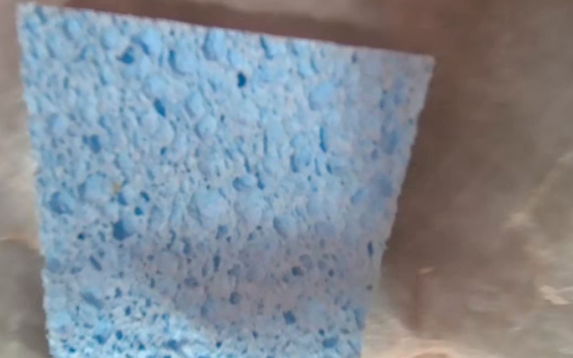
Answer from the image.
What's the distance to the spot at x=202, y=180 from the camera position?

7.7 cm

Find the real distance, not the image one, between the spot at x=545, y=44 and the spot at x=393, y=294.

6.7 cm

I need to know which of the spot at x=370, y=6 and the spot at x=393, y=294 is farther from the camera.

the spot at x=393, y=294

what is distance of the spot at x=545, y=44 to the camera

9.2 cm

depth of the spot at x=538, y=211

10.5 cm

